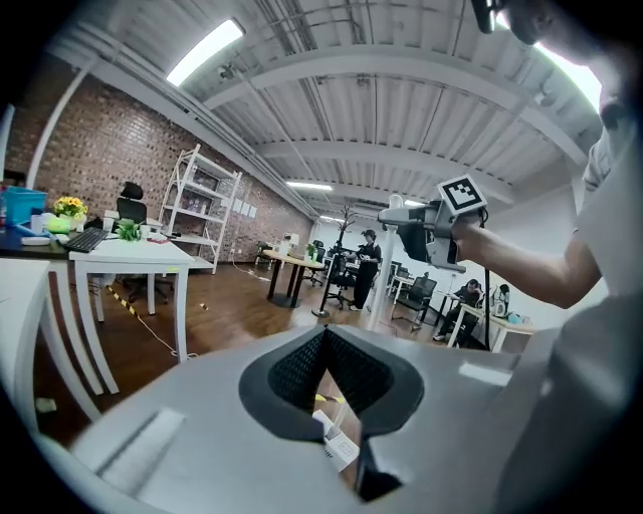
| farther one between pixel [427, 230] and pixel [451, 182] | pixel [427, 230] |
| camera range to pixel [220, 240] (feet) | 8.3 |
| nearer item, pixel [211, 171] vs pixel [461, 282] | pixel [211, 171] |
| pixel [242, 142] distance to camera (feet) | 7.7 |
